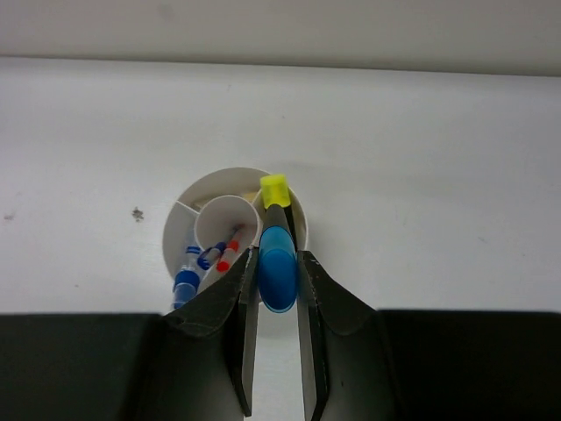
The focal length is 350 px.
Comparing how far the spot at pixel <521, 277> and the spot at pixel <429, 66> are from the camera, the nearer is the spot at pixel <521, 277>.
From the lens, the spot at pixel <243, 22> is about 46.7 cm away.
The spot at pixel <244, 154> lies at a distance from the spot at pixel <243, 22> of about 18.0 cm.
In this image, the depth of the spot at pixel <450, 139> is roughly 44.9 cm.
